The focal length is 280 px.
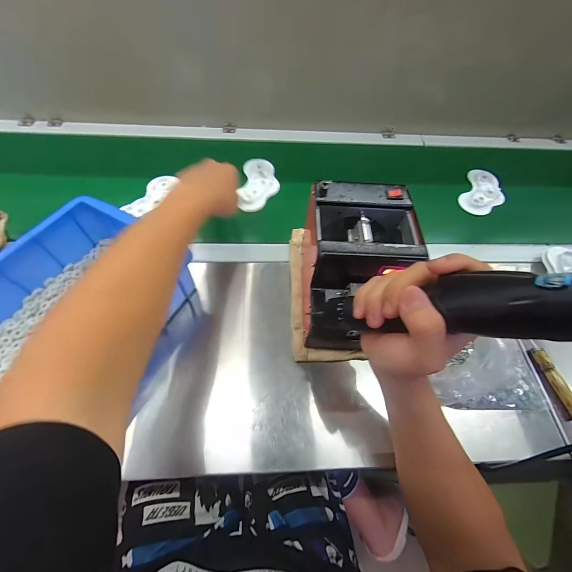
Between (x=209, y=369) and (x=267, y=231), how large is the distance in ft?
0.99

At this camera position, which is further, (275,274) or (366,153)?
(366,153)

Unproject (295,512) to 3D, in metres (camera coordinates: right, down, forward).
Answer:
(0.014, 0.340, 0.424)

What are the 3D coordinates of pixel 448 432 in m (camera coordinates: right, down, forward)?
(0.167, 0.150, 0.289)

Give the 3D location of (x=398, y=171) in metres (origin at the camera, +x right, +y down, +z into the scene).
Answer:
(0.346, -0.352, 0.870)

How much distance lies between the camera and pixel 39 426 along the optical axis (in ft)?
0.52

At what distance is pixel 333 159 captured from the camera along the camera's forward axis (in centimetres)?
77.1

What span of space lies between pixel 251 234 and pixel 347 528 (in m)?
0.56

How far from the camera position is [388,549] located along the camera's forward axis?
27.21 inches

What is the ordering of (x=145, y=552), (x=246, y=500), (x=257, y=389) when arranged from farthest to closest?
(x=257, y=389) → (x=246, y=500) → (x=145, y=552)

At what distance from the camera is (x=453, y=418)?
1.249 ft

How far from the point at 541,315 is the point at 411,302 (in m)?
0.07

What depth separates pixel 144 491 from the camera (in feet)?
1.40

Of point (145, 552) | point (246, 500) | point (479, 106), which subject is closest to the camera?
point (145, 552)

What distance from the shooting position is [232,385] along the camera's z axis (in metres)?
0.56

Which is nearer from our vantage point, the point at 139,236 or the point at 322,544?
the point at 139,236

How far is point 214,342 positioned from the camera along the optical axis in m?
0.55

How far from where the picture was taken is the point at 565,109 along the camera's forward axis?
0.86 metres

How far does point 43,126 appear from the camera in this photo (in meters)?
0.64

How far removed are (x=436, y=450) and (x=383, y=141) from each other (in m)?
0.67

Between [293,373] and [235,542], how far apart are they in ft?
0.86

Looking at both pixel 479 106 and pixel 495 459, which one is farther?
pixel 479 106

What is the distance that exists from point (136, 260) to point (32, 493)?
6.48 inches
